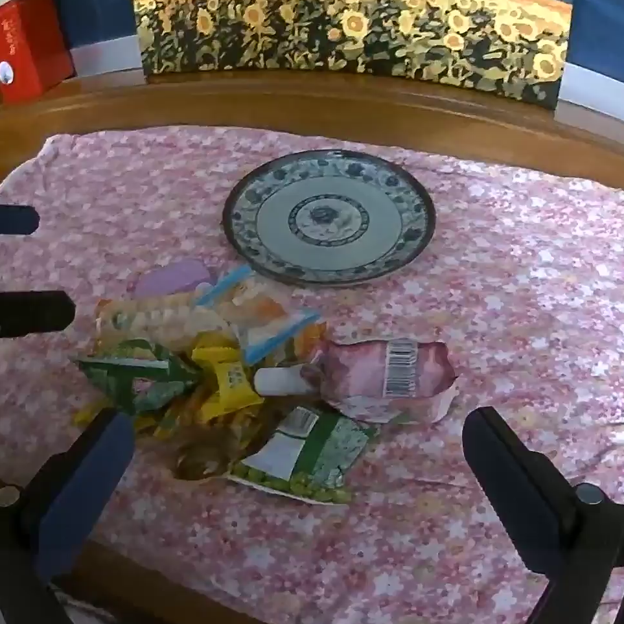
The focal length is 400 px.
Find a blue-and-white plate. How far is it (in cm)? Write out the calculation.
Pixel: (333, 218)
Opposite edges: (223, 217), (435, 217)
Size in pixels = 435 - 223 = 212 px
Actual size: about 17.7 cm
Distance from the camera = focal length * actual size / size in pixels = 400 * 17.7 / 212 = 33.4 cm
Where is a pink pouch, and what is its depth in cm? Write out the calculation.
Pixel: (376, 379)
Opposite edges: (321, 382), (455, 379)
Size in pixels = sqrt((455 - 321)^2 + (382 - 379)^2) = 134 px
Actual size: about 5.9 cm
Distance from the camera = focal length * actual size / size in pixels = 400 * 5.9 / 134 = 17.6 cm
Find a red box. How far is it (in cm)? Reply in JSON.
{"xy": [16, 22], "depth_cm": 39.5}
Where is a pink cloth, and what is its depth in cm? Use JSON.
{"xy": [556, 291], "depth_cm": 26.5}
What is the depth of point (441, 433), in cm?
20.4
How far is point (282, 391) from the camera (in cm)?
20.6
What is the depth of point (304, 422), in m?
0.182
